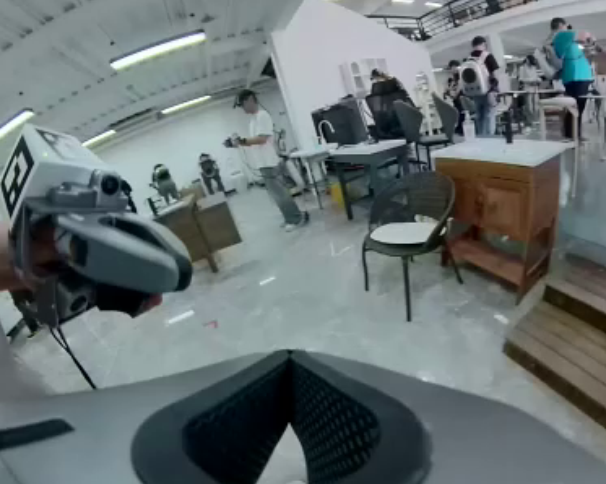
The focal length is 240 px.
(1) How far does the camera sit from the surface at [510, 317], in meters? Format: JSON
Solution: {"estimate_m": 1.053}
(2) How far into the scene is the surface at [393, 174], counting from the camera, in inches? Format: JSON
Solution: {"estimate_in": 109.7}
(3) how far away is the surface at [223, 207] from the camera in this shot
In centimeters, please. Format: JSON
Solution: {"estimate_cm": 236.0}
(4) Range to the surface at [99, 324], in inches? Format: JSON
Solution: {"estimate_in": 81.7}
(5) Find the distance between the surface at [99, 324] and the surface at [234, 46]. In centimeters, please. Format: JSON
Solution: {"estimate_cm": 442.0}
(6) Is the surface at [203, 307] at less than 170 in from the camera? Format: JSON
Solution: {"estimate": true}
